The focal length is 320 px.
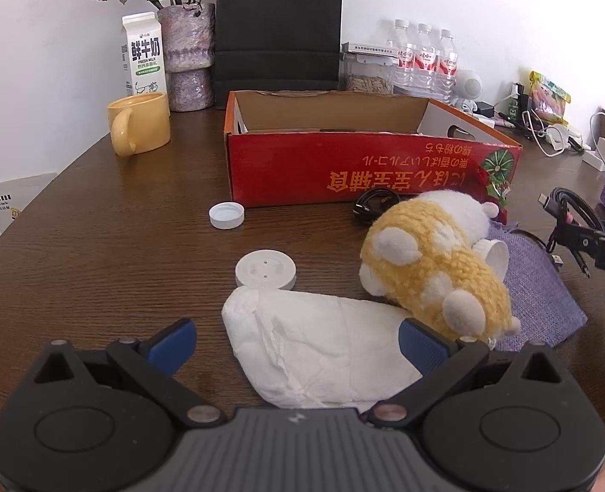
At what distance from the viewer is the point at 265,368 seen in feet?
0.482

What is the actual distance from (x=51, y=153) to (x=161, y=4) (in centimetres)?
55.6

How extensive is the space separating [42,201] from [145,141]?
0.562 ft

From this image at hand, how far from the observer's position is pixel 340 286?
21.2cm

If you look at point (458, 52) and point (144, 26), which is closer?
point (144, 26)

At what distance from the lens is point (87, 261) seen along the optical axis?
22.0 centimetres

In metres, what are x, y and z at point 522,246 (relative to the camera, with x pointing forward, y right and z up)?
(0.238, 0.199, -0.001)

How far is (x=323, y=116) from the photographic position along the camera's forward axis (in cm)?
46.0

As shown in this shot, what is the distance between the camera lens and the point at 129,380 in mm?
71

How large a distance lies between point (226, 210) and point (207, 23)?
1.639ft

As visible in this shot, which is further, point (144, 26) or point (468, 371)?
point (144, 26)

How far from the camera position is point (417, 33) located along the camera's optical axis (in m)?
0.606

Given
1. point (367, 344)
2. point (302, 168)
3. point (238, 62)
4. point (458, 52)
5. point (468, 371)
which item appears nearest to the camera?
point (468, 371)

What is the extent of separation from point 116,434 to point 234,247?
199mm

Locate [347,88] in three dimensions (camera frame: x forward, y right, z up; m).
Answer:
(0.614, 0.095, 0.332)

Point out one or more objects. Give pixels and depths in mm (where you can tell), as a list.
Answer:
- purple pouch (534, 290): 192 mm
- coil (577, 206)
- yellow mug (138, 128): 383 mm
- yellow-and-white plush toy (428, 265): 147 mm
- open red cardboard box (364, 171): 279 mm
- crumpled white tissue (321, 354): 153 mm

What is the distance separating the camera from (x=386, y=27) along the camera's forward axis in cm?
61.2

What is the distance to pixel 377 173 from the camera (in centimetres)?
28.3
